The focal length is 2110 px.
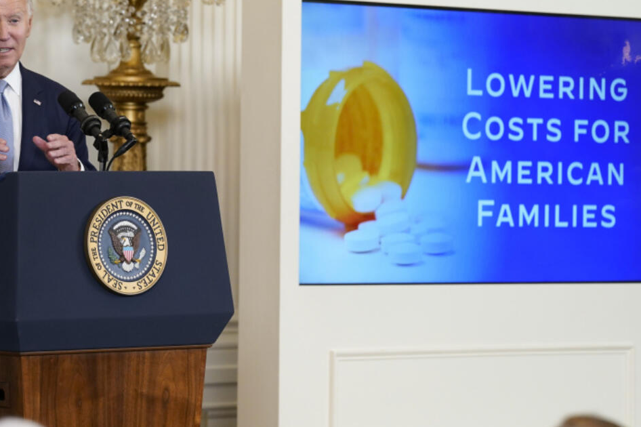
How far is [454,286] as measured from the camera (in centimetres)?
711

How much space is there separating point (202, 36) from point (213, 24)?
0.07 meters

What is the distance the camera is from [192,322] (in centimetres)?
399

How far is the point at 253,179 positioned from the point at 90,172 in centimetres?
311

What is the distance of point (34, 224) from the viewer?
3756mm

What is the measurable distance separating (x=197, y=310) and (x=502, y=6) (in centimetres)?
347

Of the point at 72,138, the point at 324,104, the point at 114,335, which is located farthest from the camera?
the point at 324,104

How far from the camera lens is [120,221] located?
153 inches

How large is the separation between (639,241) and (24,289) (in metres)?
4.28

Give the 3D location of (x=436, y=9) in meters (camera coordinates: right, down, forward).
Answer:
(0.39, -0.69, 7.11)

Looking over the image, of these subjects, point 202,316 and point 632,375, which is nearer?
point 202,316

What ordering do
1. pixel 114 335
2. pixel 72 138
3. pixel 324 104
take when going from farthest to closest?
pixel 324 104 > pixel 72 138 > pixel 114 335

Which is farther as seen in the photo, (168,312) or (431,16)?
(431,16)

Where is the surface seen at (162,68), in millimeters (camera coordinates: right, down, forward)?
(-602, -551, 8020)

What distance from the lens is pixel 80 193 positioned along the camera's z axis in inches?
152

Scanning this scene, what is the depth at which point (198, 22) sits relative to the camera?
8146 millimetres

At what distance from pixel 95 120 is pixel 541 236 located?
3.59 metres

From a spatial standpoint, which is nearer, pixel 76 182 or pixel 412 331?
pixel 76 182

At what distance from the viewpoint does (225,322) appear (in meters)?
4.09

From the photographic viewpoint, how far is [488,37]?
7.23m

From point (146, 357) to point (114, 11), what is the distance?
3350mm

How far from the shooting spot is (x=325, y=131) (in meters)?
6.91

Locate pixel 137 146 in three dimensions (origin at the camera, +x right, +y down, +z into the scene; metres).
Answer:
(-0.65, -0.24, 7.52)
